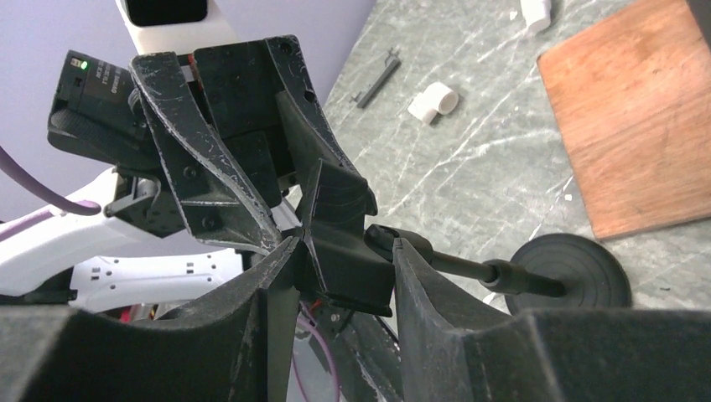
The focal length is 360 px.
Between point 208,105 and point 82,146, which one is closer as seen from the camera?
point 208,105

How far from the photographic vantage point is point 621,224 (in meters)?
0.318

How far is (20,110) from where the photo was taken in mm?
518

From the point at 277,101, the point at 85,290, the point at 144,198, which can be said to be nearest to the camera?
the point at 277,101

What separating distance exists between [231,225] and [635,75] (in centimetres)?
38.1

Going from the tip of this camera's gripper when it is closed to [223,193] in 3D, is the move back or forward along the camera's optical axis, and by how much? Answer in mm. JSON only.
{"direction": "forward", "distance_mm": 39}

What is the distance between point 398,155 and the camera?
56.0cm

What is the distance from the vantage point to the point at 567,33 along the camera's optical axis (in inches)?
16.17

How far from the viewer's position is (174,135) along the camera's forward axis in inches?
6.81

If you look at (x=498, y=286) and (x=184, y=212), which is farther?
(x=498, y=286)

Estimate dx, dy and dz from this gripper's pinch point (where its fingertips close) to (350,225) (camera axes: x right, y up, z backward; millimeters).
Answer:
(1, 7, -12)

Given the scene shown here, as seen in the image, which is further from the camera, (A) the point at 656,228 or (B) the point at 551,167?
(B) the point at 551,167

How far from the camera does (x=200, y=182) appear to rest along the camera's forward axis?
196 millimetres

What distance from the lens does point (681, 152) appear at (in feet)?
0.986

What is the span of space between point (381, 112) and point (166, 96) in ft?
1.526

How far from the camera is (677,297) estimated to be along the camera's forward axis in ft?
0.953

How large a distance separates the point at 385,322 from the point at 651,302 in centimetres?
30.3

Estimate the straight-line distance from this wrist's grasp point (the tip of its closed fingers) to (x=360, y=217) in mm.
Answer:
21

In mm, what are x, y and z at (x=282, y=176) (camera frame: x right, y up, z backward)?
(-52, 15, -238)

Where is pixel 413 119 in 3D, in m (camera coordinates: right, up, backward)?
(0.079, 0.122, -0.554)

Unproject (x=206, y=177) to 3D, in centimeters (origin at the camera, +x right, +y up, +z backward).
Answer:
(-8.5, 1.2, -19.7)

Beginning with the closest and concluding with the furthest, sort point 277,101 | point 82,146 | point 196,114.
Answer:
point 196,114 → point 277,101 → point 82,146

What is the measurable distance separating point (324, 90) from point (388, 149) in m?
0.274

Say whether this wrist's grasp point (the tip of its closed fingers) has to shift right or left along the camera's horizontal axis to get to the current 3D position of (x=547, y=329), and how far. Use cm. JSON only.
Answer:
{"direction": "right", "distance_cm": 2.2}

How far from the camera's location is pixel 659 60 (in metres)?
0.328

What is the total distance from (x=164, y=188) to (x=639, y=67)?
0.439 m

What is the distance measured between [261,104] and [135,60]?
0.212ft
